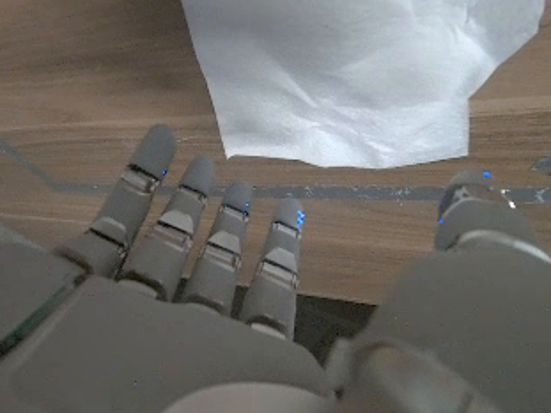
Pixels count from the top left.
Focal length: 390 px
Please tell me the depth of point column 496, row 142 as seen from the camera. (in centimetres)
Answer: Depth: 22.3 centimeters.
Please tell me the depth of the tissue near column 360, row 11 as seen from the camera. (in centimetres)
Answer: Depth: 16.9 centimeters.
Please tell me the depth of point column 227, row 61 as seen from the camera. (in centimetres)
Answer: Depth: 20.3 centimeters.
Please tell me the depth of point column 43, row 110 as seen from the camera. (in centimetres)
Answer: Depth: 27.0 centimeters.
